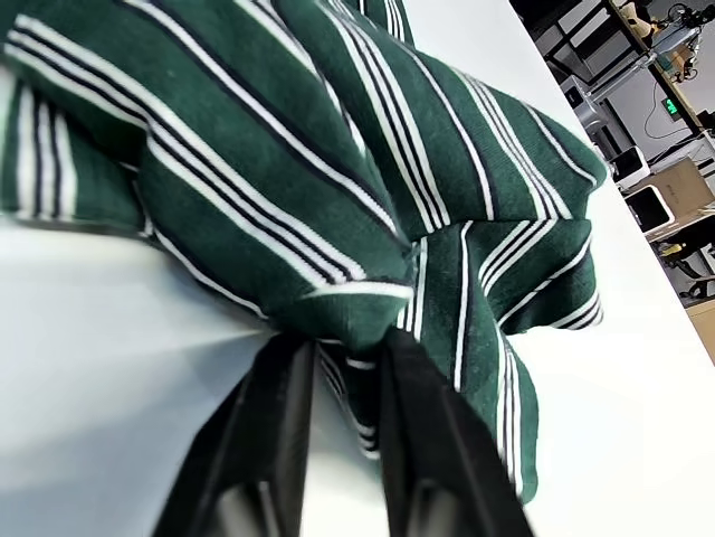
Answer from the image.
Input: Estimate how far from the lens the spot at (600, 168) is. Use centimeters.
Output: approx. 13.1 centimeters
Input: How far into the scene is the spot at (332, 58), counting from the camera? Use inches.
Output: approx. 3.7 inches
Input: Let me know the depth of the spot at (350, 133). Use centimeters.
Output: approx. 8.4 centimeters
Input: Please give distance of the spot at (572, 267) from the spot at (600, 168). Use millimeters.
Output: approx. 41 millimeters
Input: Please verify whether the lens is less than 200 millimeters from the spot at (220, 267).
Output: yep
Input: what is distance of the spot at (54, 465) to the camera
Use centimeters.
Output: approx. 7.6 centimeters
